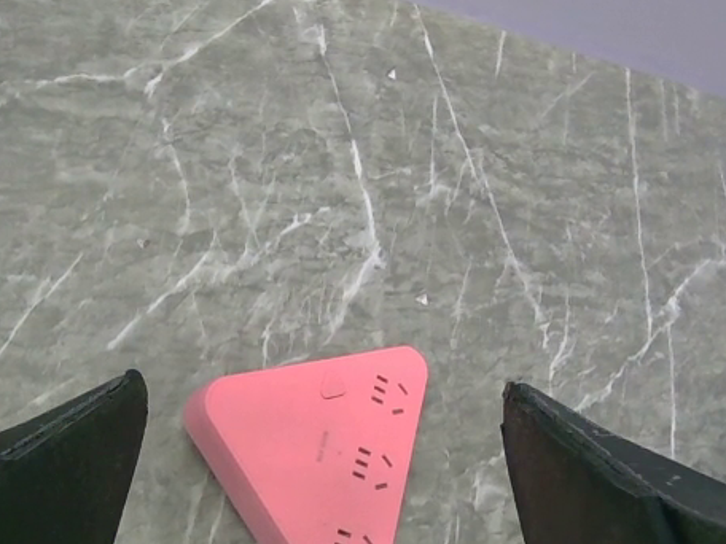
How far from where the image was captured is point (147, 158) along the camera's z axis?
1.252 feet

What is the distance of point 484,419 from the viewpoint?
0.39 meters

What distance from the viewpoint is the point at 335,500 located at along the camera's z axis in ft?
0.95

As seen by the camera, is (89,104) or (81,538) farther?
(89,104)

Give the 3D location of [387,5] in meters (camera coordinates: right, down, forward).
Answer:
(0.021, -0.224, 0.543)

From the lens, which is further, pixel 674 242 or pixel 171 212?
pixel 674 242

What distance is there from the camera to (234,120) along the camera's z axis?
0.42 meters

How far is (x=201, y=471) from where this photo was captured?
0.31m

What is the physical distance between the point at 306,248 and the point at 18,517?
310 millimetres

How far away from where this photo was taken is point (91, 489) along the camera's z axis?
11.7 centimetres

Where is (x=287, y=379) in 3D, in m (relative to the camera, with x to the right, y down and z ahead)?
(-0.037, 0.053, 0.301)

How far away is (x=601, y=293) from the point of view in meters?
0.48

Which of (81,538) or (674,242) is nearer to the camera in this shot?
(81,538)

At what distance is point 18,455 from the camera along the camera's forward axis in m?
0.09

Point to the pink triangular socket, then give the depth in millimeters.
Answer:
(322, 500), 286 millimeters

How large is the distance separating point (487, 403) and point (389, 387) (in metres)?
0.09

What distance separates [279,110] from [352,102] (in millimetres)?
61

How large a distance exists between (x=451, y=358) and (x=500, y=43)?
0.33 m
